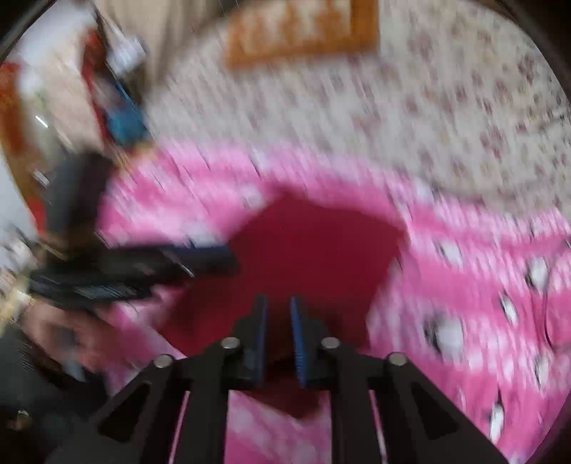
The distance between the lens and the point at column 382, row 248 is 248 mm.
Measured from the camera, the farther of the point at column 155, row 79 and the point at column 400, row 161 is the point at column 155, row 79.
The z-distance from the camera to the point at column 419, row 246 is 252 mm.
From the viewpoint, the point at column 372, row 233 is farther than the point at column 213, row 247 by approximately 74 mm.
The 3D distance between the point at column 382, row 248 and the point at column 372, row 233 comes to 29 mm.
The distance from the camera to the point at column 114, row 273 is 106 mm.
